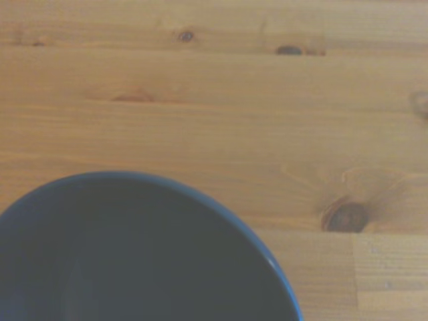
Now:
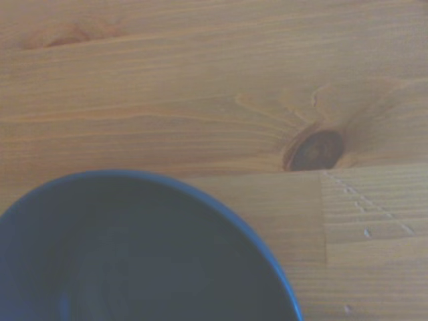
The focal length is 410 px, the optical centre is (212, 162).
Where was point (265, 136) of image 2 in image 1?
[307, 201]
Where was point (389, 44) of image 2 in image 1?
[398, 144]
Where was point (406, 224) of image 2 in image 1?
[415, 281]
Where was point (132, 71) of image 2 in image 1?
[192, 133]
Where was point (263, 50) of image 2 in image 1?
[303, 133]
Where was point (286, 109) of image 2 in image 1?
[323, 182]
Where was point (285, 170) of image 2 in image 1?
[323, 230]
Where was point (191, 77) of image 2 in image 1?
[244, 145]
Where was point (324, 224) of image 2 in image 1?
[355, 277]
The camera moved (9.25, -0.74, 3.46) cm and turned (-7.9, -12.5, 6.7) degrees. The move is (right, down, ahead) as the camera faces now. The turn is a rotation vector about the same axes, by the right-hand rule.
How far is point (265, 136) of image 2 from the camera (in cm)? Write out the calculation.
In image 1: (307, 201)
Lens distortion: small
Without the rotation = (307, 201) rotated by (7.9, 12.5, -6.7) degrees = (409, 127)
Parallax in x = 409 − 265 = 144 px
Pixels from centre = 409 − 212 = 197 px
Depth = (focal length × move right − pixels from centre × move ahead) ÷ parallax = (410 × 9.25 − 197 × 3.46) ÷ 144 = (3792.5 − 681.62) ÷ 144 = 3110.88 ÷ 144 = 21.6 cm
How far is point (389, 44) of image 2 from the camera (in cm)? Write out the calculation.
In image 1: (398, 144)
Lens distortion: small
Without the rotation = (398, 144) rotated by (7.9, 12.5, -6.7) degrees = (518, 49)
Parallax in x = 518 − 389 = 129 px
Pixels from centre = 518 − 212 = 306 px
Depth = (focal length × move right − pixels from centre × move ahead) ÷ parallax = (410 × 9.25 − 306 × 3.46) ÷ 129 = (3792.5 − 1058.76) ÷ 129 = 2733.74 ÷ 129 = 21.2 cm
